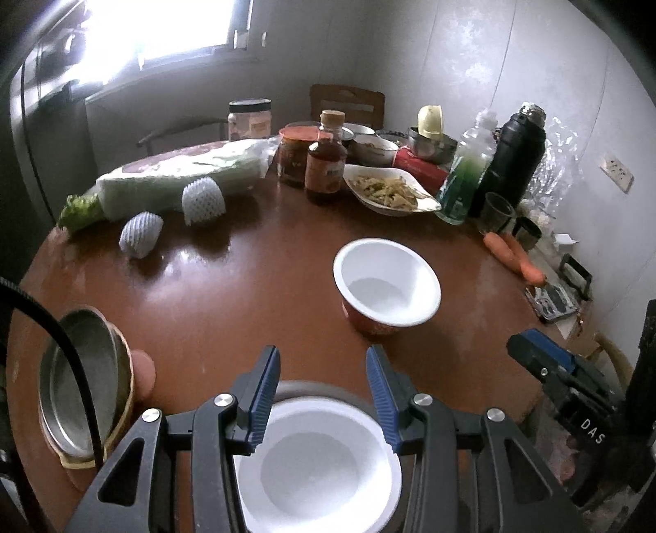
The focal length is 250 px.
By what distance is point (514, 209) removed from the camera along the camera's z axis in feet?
1.326

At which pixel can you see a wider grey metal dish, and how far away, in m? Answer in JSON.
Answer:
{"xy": [311, 390], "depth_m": 0.167}

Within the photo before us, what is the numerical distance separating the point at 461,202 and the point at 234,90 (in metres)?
1.209

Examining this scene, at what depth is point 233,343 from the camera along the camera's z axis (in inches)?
8.92

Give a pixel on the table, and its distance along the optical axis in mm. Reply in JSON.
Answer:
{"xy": [246, 294], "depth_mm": 266}

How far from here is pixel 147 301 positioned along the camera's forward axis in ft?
0.782

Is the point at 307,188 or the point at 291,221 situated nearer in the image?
the point at 291,221

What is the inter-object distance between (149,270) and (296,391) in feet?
0.808

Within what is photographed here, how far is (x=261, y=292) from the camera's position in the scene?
0.271 meters

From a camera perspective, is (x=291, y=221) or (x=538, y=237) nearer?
(x=291, y=221)

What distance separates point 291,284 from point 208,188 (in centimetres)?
17.3

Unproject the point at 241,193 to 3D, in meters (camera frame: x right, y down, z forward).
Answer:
(-0.145, -0.159, 0.396)

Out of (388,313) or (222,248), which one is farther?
(222,248)

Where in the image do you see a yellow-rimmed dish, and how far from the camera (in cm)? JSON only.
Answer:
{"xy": [123, 393], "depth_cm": 12.6}

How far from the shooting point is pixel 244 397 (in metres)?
0.080

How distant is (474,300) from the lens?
30.8cm

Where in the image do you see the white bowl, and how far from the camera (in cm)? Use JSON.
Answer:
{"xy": [317, 465], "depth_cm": 16.1}

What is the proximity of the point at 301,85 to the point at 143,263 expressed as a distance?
1.301 m

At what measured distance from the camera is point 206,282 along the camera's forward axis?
10.54 inches

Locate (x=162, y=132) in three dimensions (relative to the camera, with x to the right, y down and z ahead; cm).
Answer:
(-76.7, -72.2, 83.3)

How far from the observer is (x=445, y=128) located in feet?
2.729
